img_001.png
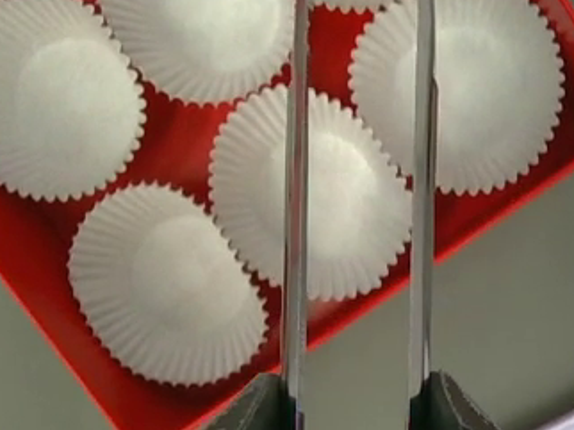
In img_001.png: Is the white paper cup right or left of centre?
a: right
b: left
b
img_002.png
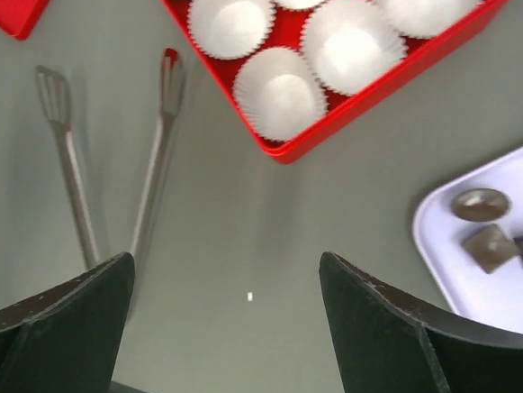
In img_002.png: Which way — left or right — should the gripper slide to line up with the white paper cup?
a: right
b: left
a
